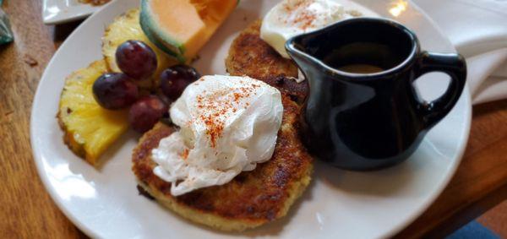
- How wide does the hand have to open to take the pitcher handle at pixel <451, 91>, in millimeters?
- I'd put it at 24mm.
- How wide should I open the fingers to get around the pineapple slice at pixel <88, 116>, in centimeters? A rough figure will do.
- Something like 4cm.
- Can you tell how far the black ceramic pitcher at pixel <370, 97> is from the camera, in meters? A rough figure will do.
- It's roughly 0.35m from the lens.
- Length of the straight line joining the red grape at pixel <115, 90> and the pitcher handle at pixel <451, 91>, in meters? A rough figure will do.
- Best guess: 0.19m.
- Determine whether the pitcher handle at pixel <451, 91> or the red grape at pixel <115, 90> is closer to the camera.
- The pitcher handle is closer to the camera.
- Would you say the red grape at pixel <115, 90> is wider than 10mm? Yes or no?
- yes
